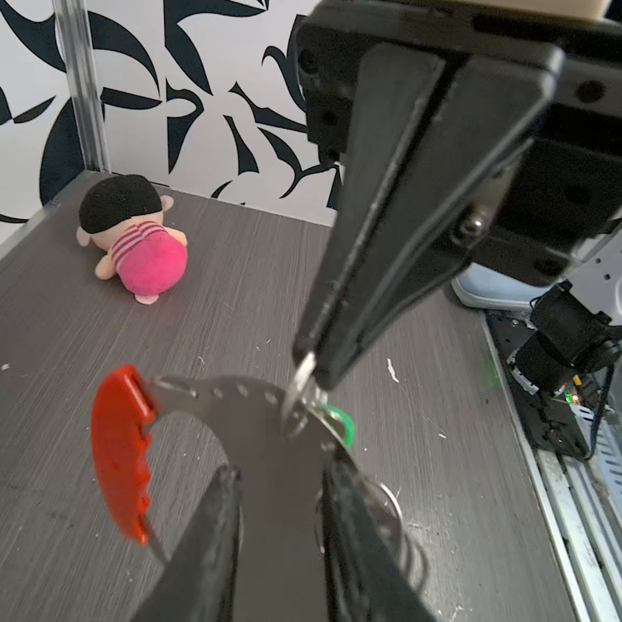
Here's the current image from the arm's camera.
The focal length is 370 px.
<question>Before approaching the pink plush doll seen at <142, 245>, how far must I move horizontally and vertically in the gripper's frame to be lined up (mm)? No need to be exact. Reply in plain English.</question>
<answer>You'd move 173 mm left and 99 mm down.</answer>
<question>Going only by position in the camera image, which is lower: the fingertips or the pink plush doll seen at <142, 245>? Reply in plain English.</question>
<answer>In the camera image, the fingertips appear lower than the pink plush doll seen at <142, 245>.</answer>
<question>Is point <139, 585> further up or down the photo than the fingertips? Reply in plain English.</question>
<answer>Point <139, 585> is further down in the photo.</answer>
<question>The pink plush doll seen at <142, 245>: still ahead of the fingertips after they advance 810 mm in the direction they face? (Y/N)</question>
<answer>N</answer>
